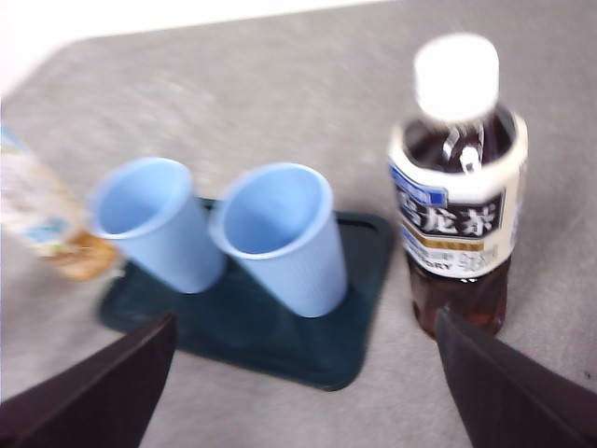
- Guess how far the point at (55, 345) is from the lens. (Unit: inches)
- approx. 15.7 inches
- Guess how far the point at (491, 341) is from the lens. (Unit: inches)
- approx. 3.9 inches
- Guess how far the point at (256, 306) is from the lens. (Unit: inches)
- approx. 14.3 inches
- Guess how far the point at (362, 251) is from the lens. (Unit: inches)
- approx. 14.6 inches
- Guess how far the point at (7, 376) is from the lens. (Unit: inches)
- approx. 15.4 inches
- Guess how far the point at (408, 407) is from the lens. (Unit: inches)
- approx. 11.3 inches
